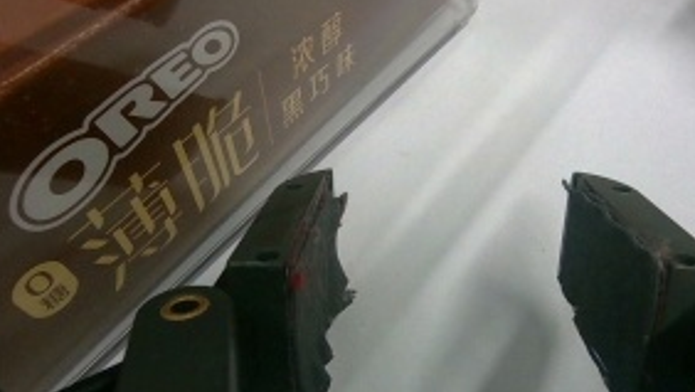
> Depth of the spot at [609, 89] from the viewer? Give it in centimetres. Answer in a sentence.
The depth is 14.7 cm.
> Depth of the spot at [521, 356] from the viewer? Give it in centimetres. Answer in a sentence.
The depth is 10.7 cm.
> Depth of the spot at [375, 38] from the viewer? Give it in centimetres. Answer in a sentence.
The depth is 12.8 cm.
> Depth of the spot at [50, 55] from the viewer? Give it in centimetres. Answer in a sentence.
The depth is 6.8 cm.
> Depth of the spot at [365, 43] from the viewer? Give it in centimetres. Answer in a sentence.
The depth is 12.5 cm.
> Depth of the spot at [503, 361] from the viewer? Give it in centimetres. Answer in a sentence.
The depth is 10.6 cm.
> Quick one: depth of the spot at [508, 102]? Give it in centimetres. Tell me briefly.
Close to 14.4 cm.
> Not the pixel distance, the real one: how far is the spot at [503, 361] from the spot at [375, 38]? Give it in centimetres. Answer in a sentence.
I get 7.9 cm.
